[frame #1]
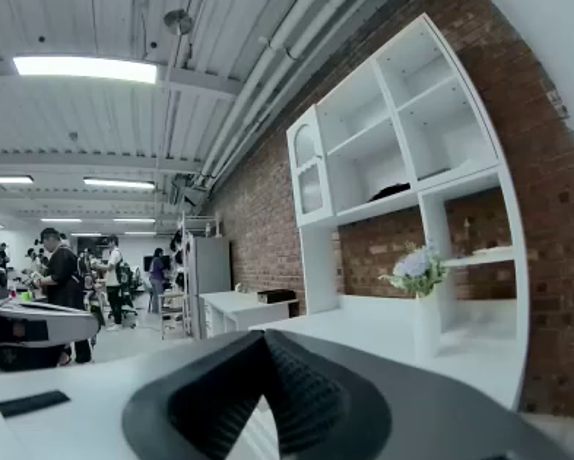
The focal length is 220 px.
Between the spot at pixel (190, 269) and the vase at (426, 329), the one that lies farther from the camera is the spot at pixel (190, 269).
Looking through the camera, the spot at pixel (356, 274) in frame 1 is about 1.28 m away.
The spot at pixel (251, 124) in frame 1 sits 2.13 m from the camera.
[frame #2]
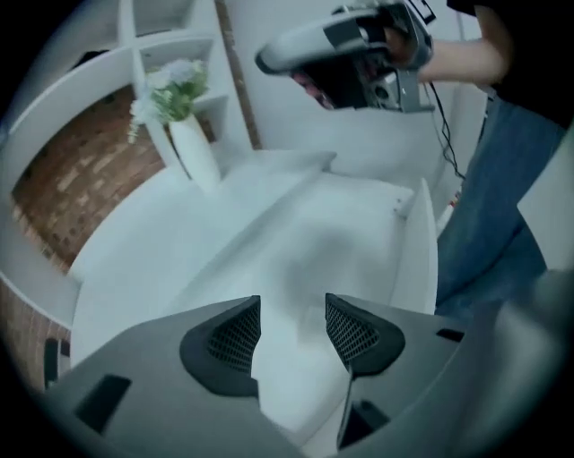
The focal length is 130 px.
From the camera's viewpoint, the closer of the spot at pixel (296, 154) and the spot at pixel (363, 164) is the spot at pixel (296, 154).
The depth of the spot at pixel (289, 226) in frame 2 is 0.34 m.
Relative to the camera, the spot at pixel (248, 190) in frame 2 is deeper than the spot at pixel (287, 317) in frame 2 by 0.07 m.
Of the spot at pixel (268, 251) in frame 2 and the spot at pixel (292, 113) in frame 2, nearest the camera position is the spot at pixel (268, 251) in frame 2.
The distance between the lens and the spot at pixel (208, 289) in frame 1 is 2.75 m.
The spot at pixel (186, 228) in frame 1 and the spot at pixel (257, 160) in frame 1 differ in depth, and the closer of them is the spot at pixel (257, 160) in frame 1.
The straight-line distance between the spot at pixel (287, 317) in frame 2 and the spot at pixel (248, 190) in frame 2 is 0.27 m.
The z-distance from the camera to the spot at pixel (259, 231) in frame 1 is 2.36 m.
